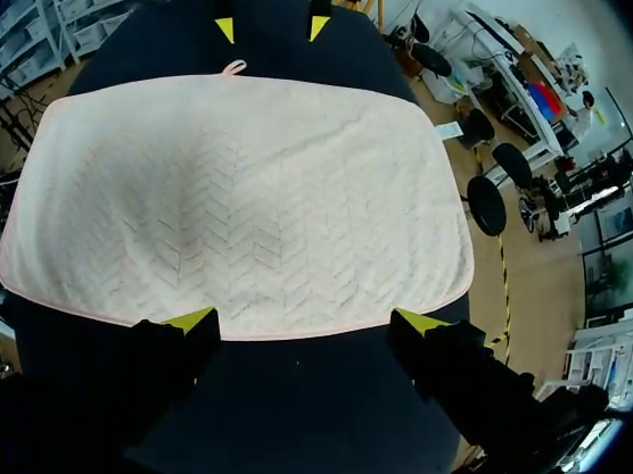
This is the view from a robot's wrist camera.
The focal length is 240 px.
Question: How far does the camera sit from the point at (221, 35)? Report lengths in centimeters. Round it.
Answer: About 30 cm from the camera.

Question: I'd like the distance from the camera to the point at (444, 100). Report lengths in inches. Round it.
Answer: Roughly 58 in.

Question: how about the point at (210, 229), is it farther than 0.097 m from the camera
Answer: yes

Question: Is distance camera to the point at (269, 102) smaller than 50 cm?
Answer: yes

